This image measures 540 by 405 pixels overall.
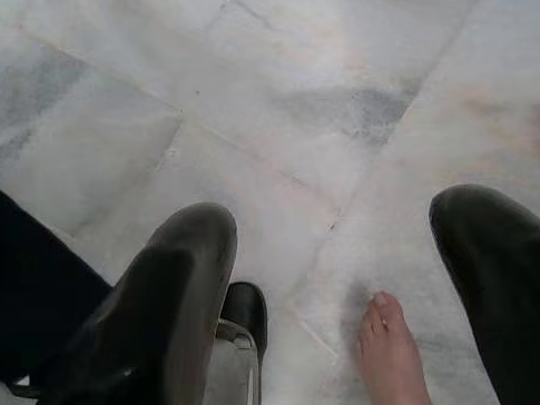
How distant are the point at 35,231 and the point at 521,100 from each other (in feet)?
2.51

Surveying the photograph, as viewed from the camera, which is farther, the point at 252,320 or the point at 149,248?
the point at 252,320

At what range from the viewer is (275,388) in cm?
65.1

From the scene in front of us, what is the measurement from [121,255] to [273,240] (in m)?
0.23

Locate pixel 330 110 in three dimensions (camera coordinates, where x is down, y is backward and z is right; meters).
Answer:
(-0.139, -0.686, 0.091)

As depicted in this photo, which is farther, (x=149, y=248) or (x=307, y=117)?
(x=307, y=117)

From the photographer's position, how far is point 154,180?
682 millimetres

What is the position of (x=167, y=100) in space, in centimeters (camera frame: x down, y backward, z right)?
(-15.6, -69.3, -15.8)

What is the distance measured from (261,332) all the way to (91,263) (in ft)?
0.93

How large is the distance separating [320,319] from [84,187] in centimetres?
41.2

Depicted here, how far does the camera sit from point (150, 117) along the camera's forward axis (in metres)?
0.69

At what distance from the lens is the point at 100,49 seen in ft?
2.31

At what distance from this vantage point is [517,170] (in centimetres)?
68.5

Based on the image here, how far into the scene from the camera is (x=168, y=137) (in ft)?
2.25

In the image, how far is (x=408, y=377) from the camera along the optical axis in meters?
0.56

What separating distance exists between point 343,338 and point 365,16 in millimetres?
495

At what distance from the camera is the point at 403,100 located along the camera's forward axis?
0.69m

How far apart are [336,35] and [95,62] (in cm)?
37.8

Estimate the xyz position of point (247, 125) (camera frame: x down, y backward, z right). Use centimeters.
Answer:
(-11.7, -68.6, -3.4)

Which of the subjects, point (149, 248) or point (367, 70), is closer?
point (149, 248)

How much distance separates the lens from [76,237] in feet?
2.24
